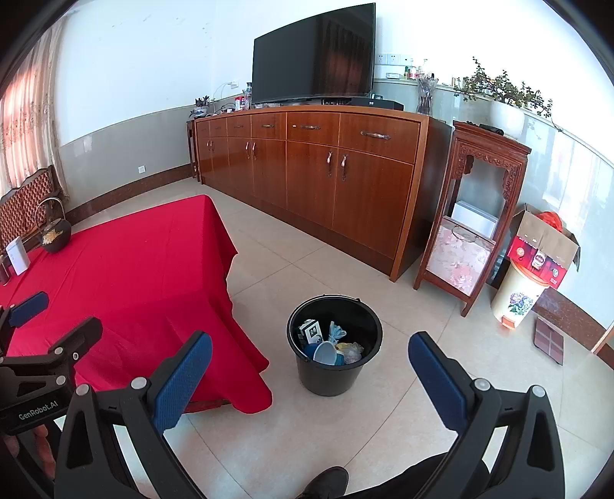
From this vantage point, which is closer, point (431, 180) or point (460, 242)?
point (460, 242)

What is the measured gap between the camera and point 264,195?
162.4 cm

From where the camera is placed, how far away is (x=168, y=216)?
2.006 ft

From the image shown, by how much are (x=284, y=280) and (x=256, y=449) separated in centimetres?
75.2

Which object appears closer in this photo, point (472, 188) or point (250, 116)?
point (472, 188)

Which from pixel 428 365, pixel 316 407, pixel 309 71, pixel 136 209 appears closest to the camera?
pixel 428 365

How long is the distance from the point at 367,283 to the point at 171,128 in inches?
112.85

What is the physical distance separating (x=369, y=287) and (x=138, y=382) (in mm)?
1076

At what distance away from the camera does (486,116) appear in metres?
0.746

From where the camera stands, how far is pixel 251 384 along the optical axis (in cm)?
48.9

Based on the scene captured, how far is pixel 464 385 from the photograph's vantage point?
2.58 inches

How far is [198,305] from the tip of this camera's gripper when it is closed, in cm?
30.4

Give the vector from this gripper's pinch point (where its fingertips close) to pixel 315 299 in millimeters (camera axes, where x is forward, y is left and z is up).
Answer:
(532, -15, -64)

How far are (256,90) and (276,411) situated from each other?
2188mm

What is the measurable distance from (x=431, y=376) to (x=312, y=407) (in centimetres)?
66.1

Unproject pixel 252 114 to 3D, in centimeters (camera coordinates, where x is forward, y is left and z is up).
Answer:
(133.2, 38.8, 101.3)

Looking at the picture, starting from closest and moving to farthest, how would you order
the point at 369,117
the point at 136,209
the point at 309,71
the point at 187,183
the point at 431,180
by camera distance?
the point at 369,117, the point at 431,180, the point at 309,71, the point at 136,209, the point at 187,183

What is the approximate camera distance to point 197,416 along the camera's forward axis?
55.4 cm

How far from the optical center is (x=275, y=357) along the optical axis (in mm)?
769

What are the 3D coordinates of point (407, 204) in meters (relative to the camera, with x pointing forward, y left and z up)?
(0.906, -0.408, 0.253)

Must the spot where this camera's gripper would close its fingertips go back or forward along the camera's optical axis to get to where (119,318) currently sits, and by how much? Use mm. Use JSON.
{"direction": "forward", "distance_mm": 183}

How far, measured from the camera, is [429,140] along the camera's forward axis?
29.10 inches

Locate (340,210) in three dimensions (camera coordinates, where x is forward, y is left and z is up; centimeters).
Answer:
(119.1, -15.7, 27.6)

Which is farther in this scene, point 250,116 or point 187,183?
point 187,183

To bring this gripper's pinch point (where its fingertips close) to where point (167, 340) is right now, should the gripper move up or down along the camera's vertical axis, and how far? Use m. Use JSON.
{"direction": "down", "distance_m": 0.109}

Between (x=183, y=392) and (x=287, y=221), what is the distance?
1520 millimetres

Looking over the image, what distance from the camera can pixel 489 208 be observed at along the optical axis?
95.6 centimetres
